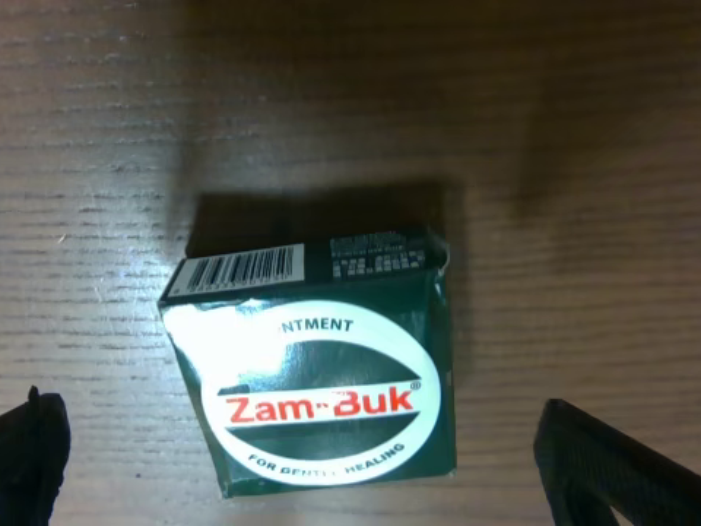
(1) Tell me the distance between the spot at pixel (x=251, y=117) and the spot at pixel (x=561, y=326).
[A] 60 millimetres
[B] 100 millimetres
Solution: [B]
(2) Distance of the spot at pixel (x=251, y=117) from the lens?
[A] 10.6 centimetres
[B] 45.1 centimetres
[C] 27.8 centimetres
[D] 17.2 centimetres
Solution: [A]
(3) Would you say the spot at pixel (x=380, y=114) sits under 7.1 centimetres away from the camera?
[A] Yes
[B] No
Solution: [B]
